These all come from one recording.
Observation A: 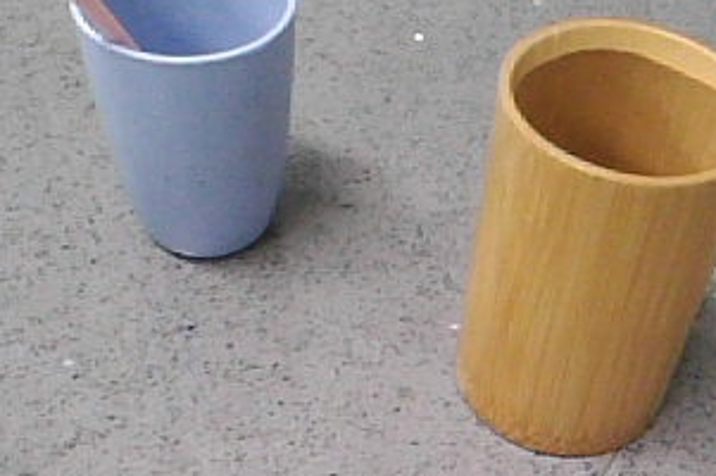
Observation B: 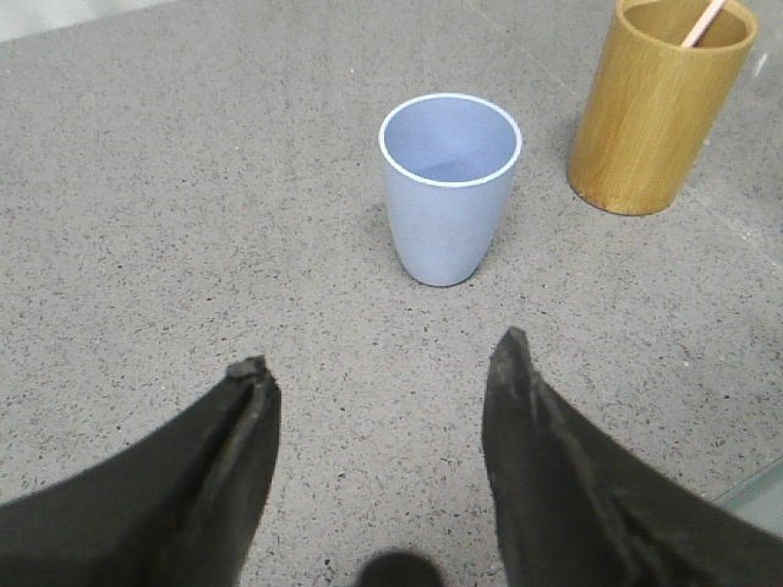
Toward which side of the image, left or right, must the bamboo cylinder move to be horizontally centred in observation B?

Left.

